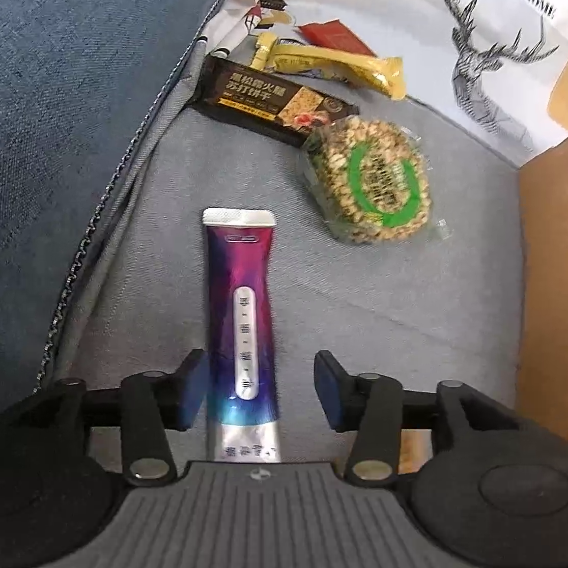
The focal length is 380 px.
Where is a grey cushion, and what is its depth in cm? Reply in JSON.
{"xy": [426, 304], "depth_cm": 23.3}
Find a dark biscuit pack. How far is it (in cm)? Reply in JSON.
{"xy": [268, 101], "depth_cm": 23.7}
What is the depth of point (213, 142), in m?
0.235
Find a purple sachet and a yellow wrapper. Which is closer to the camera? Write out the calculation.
Purple sachet: pixel (242, 330), depth ≈ 18.7 cm
Yellow wrapper: pixel (330, 62), depth ≈ 24.7 cm
Compare the depths: 18.7 < 24.7
Closer to the camera: purple sachet
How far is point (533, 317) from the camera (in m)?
0.245
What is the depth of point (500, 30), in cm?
30.4
